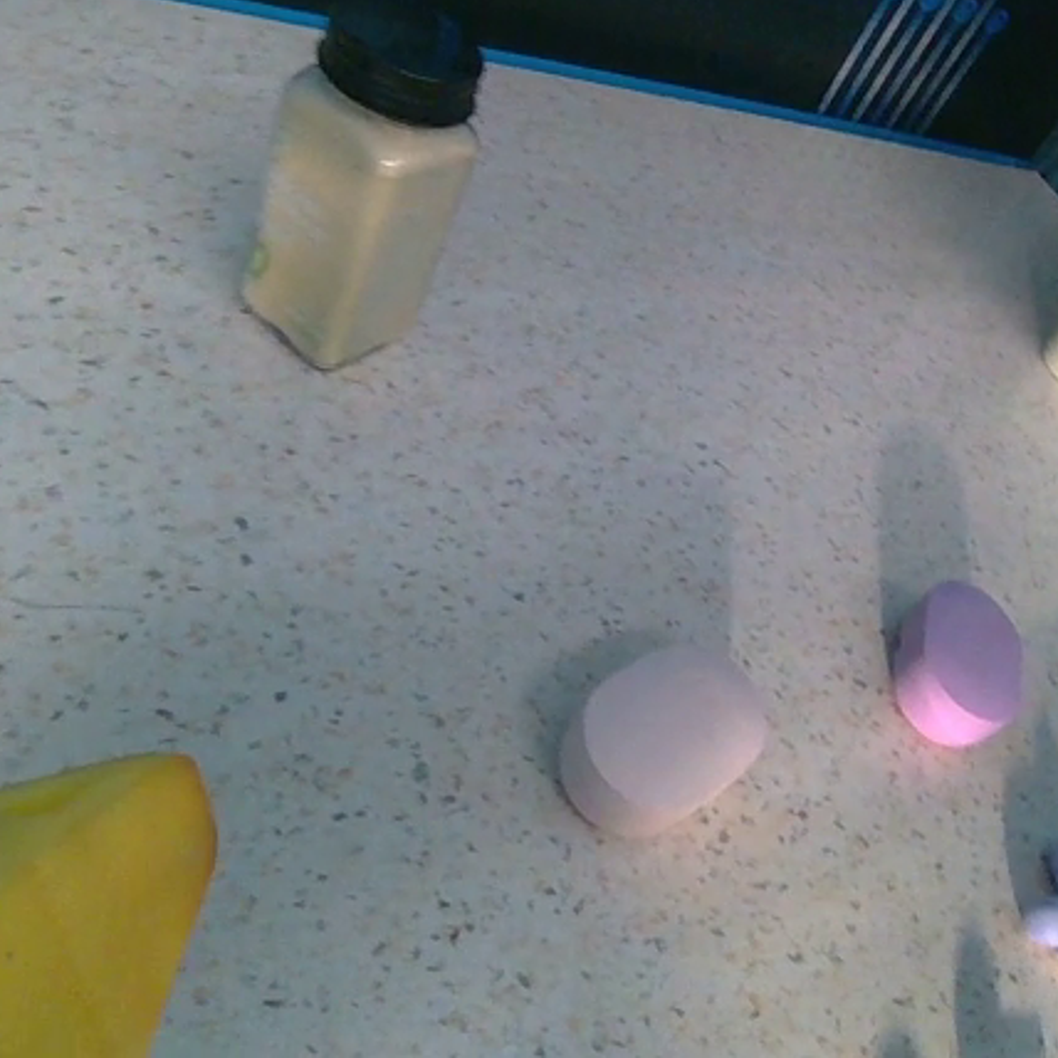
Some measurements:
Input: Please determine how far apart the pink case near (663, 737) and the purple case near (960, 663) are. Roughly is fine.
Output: 12 cm
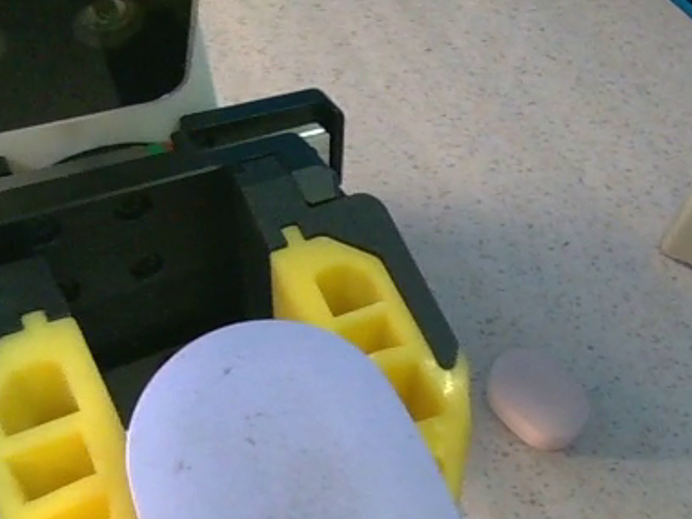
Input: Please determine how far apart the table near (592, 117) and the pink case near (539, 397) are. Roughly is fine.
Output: 27 cm
